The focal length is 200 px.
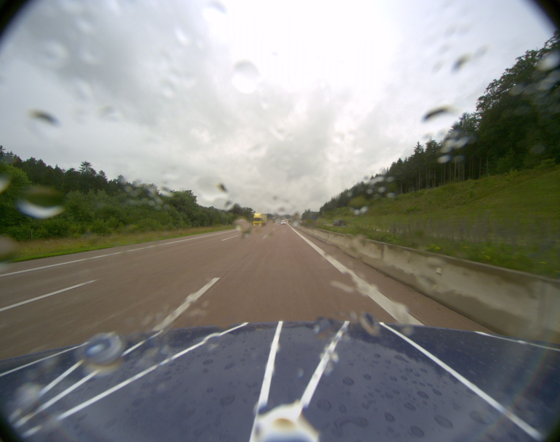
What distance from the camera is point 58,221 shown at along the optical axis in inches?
895

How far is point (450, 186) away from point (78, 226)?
76.4 meters

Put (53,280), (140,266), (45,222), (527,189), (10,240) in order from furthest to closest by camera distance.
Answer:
(527,189) > (45,222) > (10,240) > (140,266) > (53,280)

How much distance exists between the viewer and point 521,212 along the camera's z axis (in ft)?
83.5

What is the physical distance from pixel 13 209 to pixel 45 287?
86.3 ft

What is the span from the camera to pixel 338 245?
10.3 meters

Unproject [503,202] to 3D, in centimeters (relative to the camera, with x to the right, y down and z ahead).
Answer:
(3462, -326, 3059)

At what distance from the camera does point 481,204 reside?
33998mm

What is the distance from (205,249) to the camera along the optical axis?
40.6 feet

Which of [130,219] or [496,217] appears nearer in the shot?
[496,217]

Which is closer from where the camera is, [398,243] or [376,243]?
[398,243]

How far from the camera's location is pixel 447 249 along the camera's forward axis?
491cm

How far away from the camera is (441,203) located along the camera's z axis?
4381 cm

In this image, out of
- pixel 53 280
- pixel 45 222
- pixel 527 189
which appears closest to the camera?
pixel 53 280

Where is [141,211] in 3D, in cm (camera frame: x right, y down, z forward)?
(-2988, -255, 4221)

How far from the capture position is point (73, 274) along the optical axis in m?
6.91

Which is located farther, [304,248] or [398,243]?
[304,248]

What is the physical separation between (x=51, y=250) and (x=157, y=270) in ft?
42.6

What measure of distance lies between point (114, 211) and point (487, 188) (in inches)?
2786

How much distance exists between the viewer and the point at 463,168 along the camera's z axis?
2788 inches

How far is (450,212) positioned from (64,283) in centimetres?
4976

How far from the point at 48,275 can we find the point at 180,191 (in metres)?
64.7

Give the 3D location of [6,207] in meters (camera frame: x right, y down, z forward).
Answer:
(-28.74, -1.65, 20.58)
